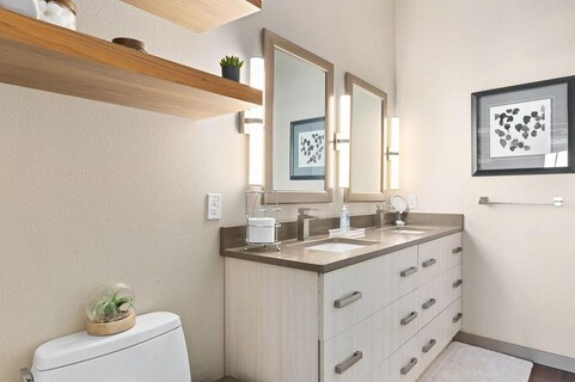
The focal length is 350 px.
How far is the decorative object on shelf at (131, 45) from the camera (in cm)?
99.2
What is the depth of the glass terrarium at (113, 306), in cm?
115.6
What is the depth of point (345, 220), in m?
2.287
